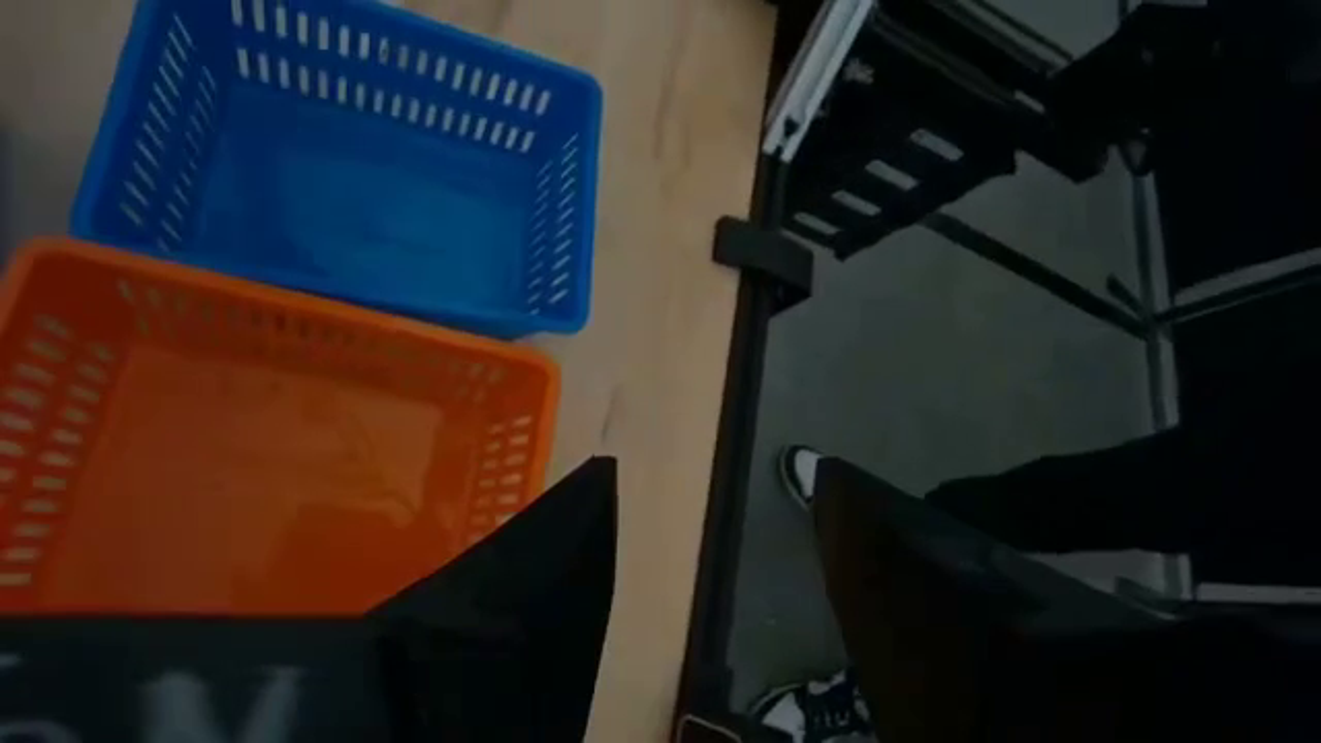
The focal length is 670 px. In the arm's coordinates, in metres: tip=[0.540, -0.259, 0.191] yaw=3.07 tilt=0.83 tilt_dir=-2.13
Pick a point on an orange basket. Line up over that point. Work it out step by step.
Orange basket: pixel (273, 442)
Going straight down, the gripper lands at: (483, 574)
Gap right in the picture ≈ -0.080 m
Gap up in the picture ≈ 0.042 m
Picture right, in the arm's axes = (cos(yaw), sin(yaw)) = (cos(3.07), sin(3.07)) = (-0.997, 0.072)
Picture up, in the arm's axes = (-sin(yaw), cos(yaw)) = (-0.072, -0.997)
Move = gap right × picture right + gap up × picture up = -0.080 × (-0.997, 0.072) + 0.042 × (-0.072, -0.997) = (0.077, -0.048) m
Target = tip + move = (0.540, -0.259) + (0.077, -0.048) = (0.617, -0.307) m
Distance to move = √(0.077² + (-0.048)²) = 0.091 m
Already lined up (within 0.02 m)? 0.091 ≥ 0.02, so no
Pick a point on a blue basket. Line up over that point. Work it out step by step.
Blue basket: pixel (345, 151)
Going straight down, the gripper lands at: (483, 574)
Gap right in the picture ≈ -0.075 m
Gap up in the picture ≈ 0.167 m
Picture right, in the arm's axes = (cos(yaw), sin(yaw)) = (cos(3.07), sin(3.07)) = (-0.997, 0.072)
Picture up, in the arm's axes = (-sin(yaw), cos(yaw)) = (-0.072, -0.997)
Move = gap right × picture right + gap up × picture up = -0.075 × (-0.997, 0.072) + 0.167 × (-0.072, -0.997) = (0.063, -0.172) m
Target = tip + move = (0.540, -0.259) + (0.063, -0.172) = (0.603, -0.431) m
Distance to move = √(0.063² + (-0.172)²) = 0.183 m
Already lined up (within 0.02 m)? 0.183 ≥ 0.02, so no
